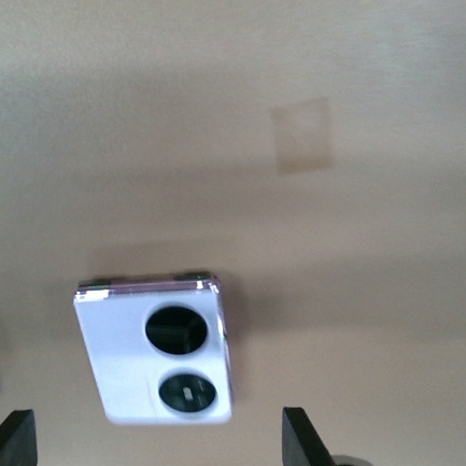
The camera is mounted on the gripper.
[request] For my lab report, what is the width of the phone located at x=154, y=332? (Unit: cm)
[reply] 7.4 centimeters
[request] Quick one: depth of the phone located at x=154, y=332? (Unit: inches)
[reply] 8.1 inches
